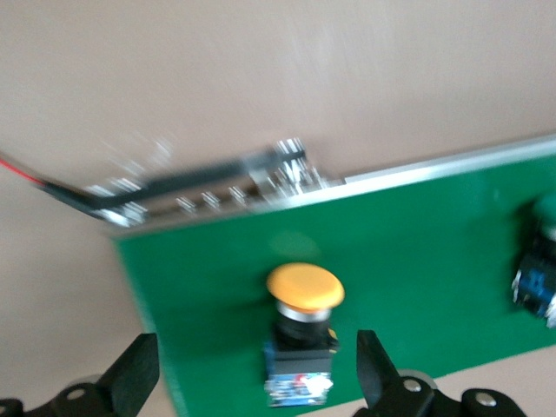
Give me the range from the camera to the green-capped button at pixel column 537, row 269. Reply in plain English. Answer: Close to 21.3 cm.
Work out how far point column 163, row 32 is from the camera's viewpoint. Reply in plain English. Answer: It's 21.4 cm away.
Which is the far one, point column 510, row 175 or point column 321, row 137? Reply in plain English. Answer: Point column 321, row 137 sits farther back.
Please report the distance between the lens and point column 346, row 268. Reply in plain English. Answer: 20.3 cm or so.
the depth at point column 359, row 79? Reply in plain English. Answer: Around 24.1 cm.
